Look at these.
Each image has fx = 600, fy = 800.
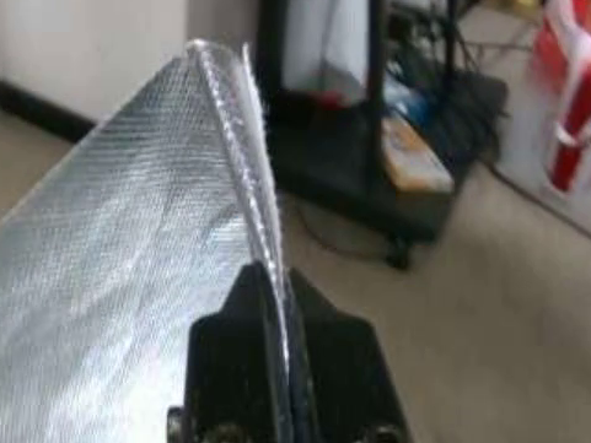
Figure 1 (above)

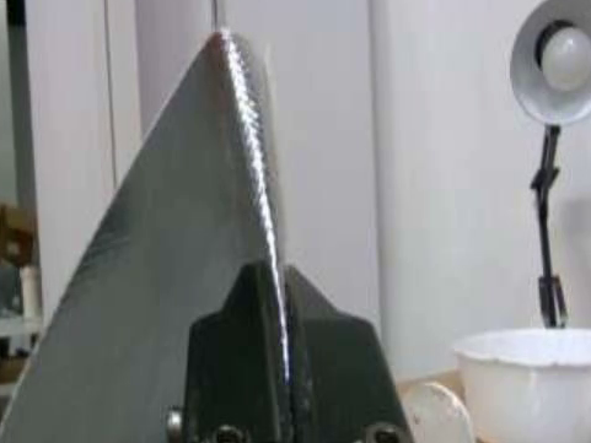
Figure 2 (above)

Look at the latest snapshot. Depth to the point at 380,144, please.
The depth is 158.4 cm.
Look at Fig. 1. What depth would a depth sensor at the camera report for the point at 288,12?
About 103.9 cm.
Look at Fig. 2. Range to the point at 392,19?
153.3 cm or so.
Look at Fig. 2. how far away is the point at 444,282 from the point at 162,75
71.6 cm
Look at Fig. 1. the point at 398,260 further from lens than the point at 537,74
No
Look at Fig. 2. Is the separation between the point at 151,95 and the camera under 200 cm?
Yes
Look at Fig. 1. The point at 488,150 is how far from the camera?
It's about 127.7 cm away.
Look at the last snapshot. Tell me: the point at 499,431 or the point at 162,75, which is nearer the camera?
Pretty sure it's the point at 499,431.
